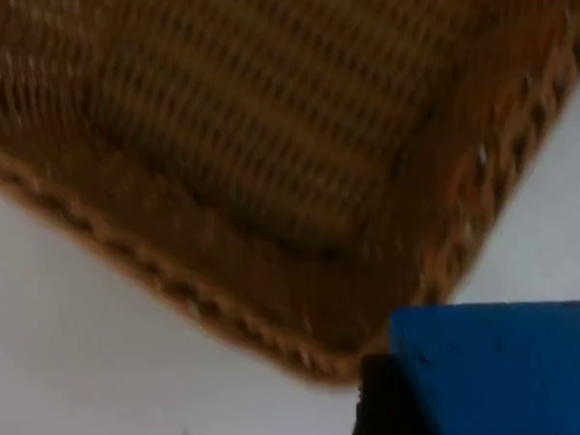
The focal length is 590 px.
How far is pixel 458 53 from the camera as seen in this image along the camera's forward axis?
0.239m

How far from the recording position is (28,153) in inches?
7.87

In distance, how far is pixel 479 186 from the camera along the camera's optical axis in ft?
0.628

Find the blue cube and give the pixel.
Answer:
(504, 375)

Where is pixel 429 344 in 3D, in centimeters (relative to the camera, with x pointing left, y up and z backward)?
(-2.4, -2.1, -10.0)

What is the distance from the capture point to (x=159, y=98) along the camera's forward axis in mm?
245

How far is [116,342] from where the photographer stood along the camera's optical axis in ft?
0.841

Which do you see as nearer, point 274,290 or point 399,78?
point 274,290

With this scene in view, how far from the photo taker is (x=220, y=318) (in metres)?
0.194

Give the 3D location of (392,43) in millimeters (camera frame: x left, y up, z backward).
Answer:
(-41, 70, -240)

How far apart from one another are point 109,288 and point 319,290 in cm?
9.6

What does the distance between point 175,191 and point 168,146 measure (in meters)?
0.022

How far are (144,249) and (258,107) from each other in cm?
8.2

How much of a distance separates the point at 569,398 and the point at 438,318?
2.4 cm

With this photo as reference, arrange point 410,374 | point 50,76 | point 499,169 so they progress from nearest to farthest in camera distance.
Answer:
point 410,374 → point 499,169 → point 50,76

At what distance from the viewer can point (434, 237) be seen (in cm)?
19.1

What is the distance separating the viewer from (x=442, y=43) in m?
0.240

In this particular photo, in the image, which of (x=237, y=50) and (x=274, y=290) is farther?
(x=237, y=50)
